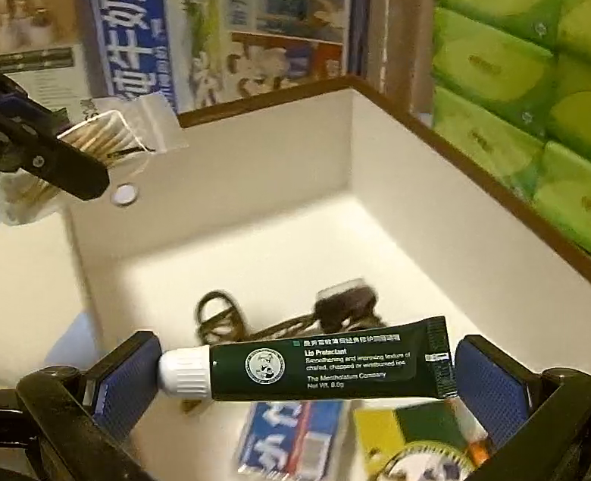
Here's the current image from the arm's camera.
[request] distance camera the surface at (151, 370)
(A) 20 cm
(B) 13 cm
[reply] B
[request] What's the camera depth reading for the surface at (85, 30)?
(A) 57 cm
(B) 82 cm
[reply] A
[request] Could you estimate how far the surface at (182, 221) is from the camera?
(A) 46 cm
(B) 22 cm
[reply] A
